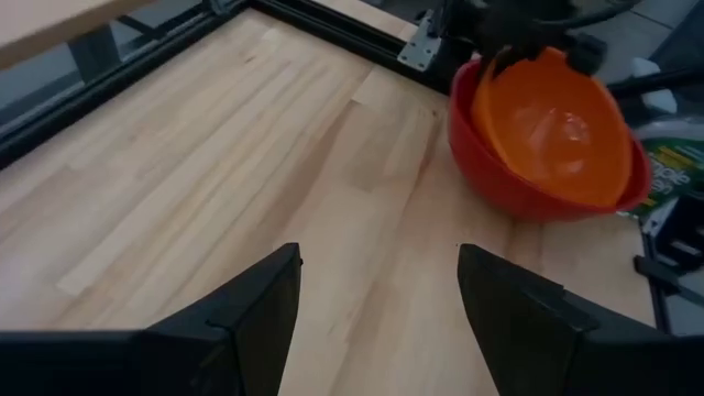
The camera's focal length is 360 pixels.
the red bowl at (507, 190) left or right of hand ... right
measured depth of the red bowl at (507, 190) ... 40.6 centimeters
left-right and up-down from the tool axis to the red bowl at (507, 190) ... 16.3 centimeters to the right and 7.2 centimeters down
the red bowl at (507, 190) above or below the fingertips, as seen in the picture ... above
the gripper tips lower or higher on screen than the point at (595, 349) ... higher
